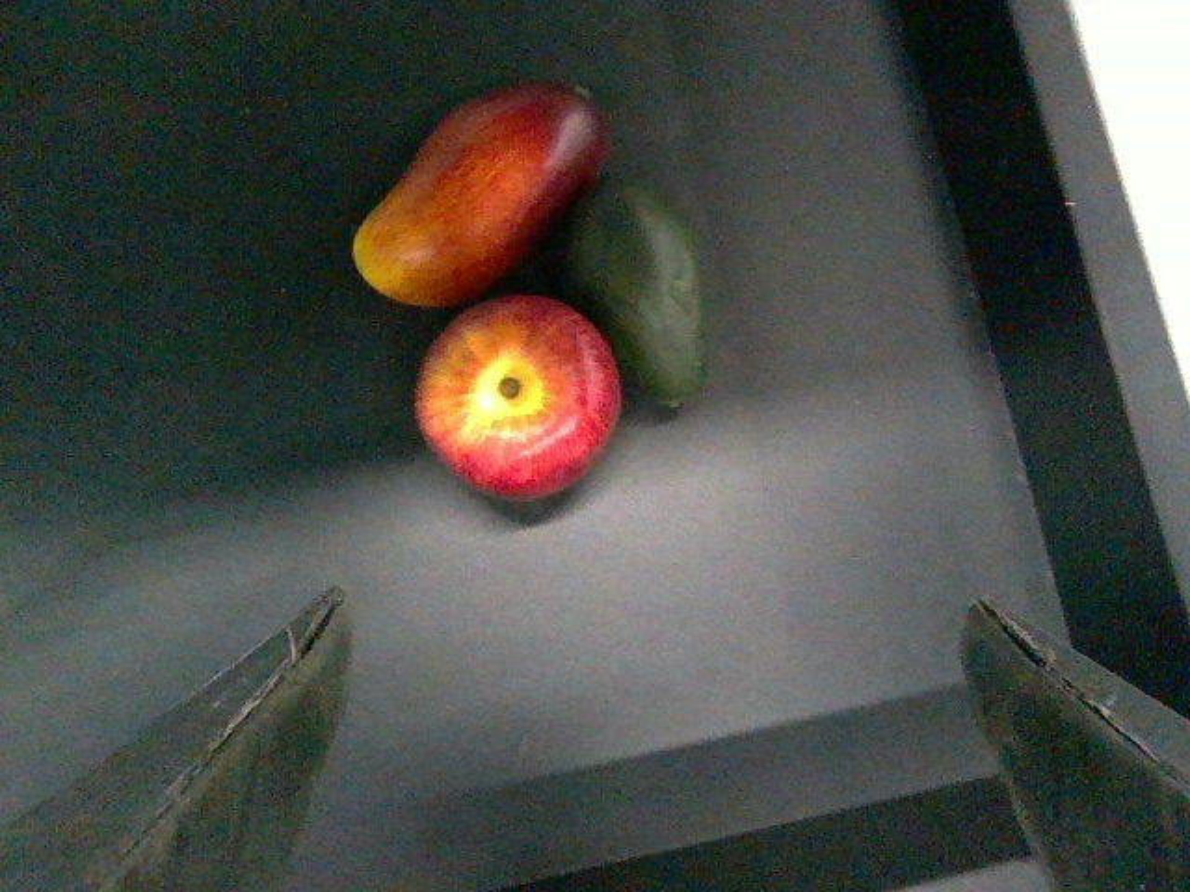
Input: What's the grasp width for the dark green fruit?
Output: 1.8 in
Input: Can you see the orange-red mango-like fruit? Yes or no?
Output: yes
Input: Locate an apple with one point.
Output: (517, 394)
